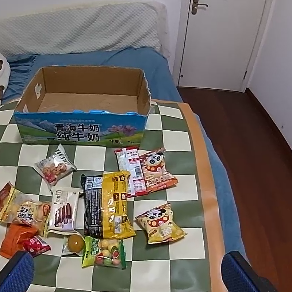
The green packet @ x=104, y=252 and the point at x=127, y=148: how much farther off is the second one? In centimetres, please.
21.5
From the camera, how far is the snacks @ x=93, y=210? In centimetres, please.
48.5
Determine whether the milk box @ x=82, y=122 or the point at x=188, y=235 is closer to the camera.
point at x=188, y=235
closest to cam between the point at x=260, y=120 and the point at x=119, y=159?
point at x=119, y=159
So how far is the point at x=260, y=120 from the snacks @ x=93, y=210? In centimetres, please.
214.8
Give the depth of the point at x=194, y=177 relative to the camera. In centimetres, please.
58.7
